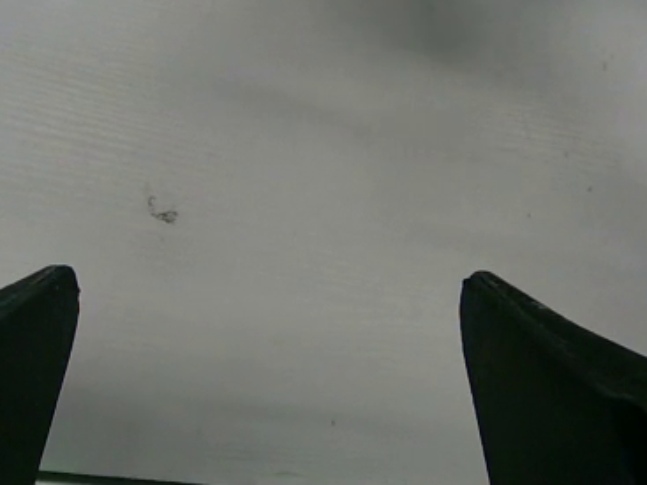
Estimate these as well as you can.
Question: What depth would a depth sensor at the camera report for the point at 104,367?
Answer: About 0.339 m.

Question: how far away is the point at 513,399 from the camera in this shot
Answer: Its depth is about 0.115 m.

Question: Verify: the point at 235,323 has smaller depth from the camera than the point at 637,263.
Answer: yes

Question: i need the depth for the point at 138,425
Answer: Looks like 0.349 m.

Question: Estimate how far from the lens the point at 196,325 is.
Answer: Somewhere near 0.347 m.

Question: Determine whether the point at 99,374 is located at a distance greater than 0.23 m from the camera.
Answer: yes

